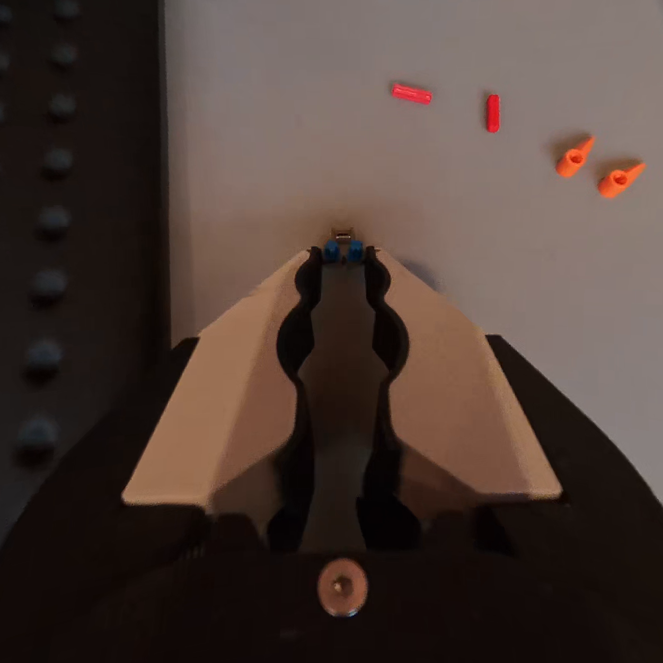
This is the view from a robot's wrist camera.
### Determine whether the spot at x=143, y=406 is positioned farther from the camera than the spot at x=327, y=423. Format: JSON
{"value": false}

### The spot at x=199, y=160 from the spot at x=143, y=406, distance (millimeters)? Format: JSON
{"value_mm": 115}

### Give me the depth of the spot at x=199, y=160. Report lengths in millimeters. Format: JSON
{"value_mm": 163}

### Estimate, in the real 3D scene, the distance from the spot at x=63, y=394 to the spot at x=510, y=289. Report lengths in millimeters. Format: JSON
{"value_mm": 146}

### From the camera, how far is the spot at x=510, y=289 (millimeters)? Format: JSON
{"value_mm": 151}

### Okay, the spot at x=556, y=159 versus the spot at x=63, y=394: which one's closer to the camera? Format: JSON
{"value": "spot at x=63, y=394"}

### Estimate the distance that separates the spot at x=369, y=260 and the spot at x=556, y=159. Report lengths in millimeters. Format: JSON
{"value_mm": 97}

